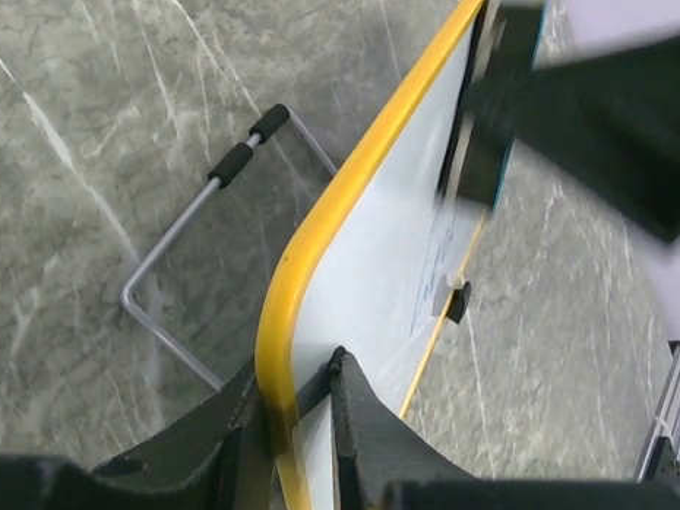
pixel (51, 186) distance from viewpoint:
228 millimeters
estimated depth of pixel (5, 450):
198 millimeters
pixel (652, 260) depth value:
785 millimeters
distance from pixel (671, 450) to pixel (652, 260):
251 millimeters
pixel (613, 477) depth:
580 millimeters
pixel (500, 155)-to-pixel (301, 24) depth gap:
148 millimeters
depth at pixel (671, 450):
687 millimeters
real distance pixel (613, 477) to pixel (5, 450):
578 millimeters
